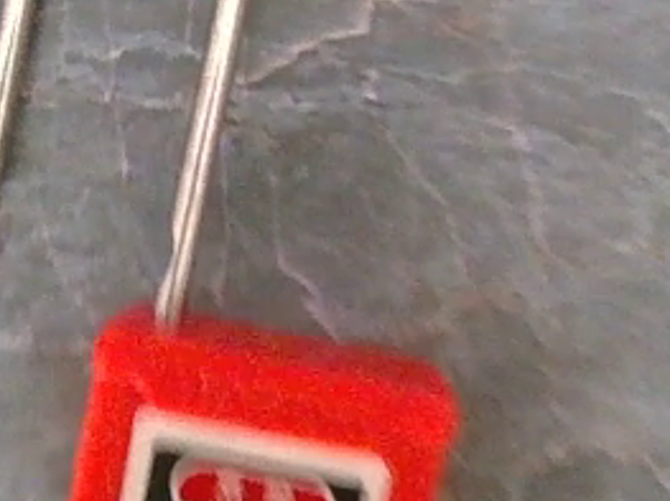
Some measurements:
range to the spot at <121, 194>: 12.1 cm
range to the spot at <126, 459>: 10.5 cm
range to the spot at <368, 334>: 12.3 cm
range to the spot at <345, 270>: 12.2 cm
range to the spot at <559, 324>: 12.3 cm
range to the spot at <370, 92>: 12.0 cm
